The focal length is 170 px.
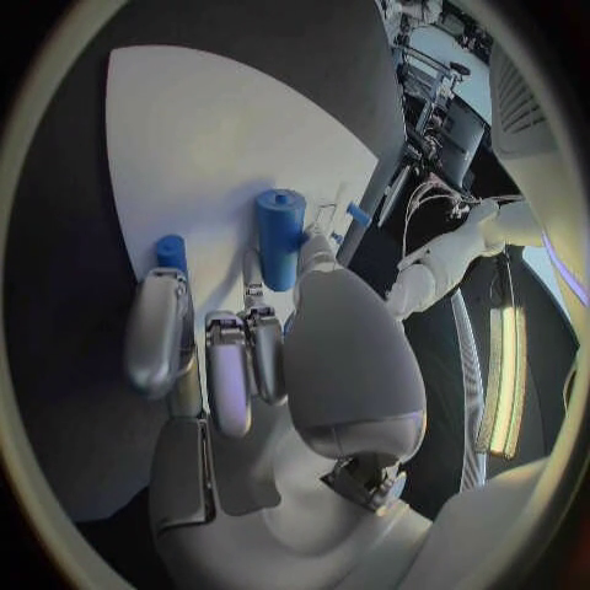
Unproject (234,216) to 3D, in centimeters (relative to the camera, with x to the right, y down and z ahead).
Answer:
(-3.7, -4.1, 10.1)

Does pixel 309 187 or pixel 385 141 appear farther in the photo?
pixel 385 141

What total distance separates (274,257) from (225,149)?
6.7cm

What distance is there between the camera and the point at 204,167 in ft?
0.220

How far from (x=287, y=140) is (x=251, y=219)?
0.172 feet

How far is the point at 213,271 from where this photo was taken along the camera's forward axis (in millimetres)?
112

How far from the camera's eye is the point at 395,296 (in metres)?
0.326

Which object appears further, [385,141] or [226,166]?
[385,141]

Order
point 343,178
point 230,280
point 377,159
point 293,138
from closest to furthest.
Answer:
point 293,138 → point 230,280 → point 343,178 → point 377,159

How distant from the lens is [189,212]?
74mm

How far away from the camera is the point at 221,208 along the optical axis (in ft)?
0.294

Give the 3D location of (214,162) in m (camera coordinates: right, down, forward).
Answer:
(-0.039, -0.054, 0.070)

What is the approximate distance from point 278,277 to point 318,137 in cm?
10.3

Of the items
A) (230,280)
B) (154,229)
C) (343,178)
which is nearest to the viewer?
(154,229)

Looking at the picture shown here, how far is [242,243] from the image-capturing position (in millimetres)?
123

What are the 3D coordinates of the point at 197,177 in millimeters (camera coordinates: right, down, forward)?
(-47, -47, 67)

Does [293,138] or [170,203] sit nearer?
[170,203]

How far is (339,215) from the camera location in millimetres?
251

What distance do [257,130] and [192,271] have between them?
8.0 centimetres

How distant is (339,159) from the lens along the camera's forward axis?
0.159 metres

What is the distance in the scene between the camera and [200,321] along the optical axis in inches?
5.04

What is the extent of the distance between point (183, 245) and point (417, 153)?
75.3cm
